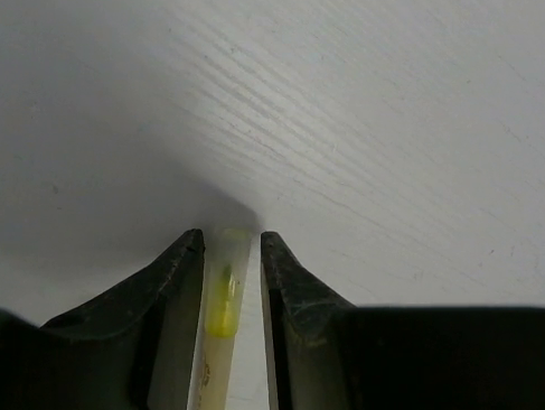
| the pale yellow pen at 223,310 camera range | 160 millimetres |
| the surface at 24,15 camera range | 109 millimetres |
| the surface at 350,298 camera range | 181 millimetres |
